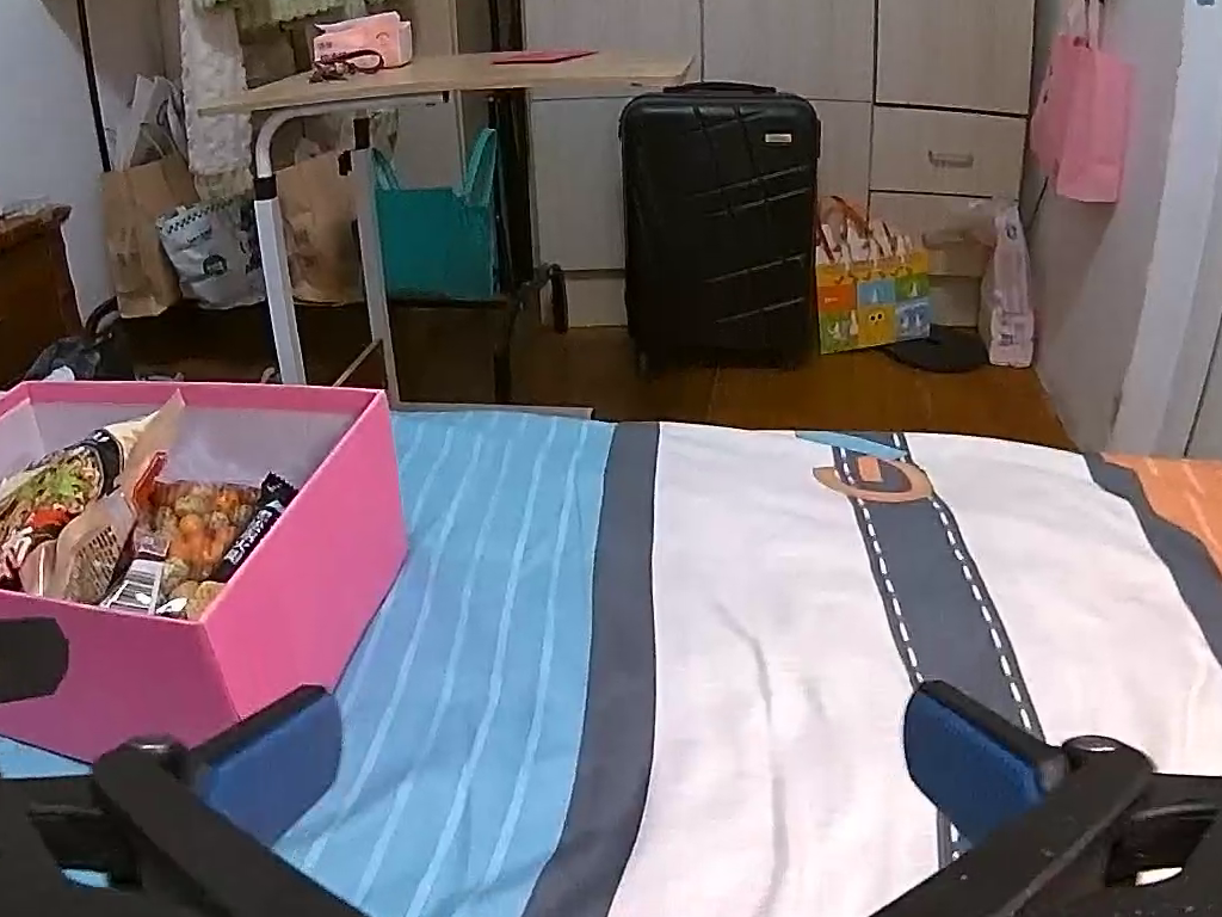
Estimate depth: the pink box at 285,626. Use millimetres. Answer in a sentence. The pink box at 285,626 has a depth from the camera of 367mm.
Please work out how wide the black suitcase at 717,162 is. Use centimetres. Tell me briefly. The black suitcase at 717,162 is roughly 34.5cm across.
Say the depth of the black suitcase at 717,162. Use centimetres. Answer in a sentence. In this image, the depth of the black suitcase at 717,162 is roughly 148.9cm.
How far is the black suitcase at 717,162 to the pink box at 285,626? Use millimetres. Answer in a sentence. A string stretched from the black suitcase at 717,162 to the pink box at 285,626 would measure 1331mm.
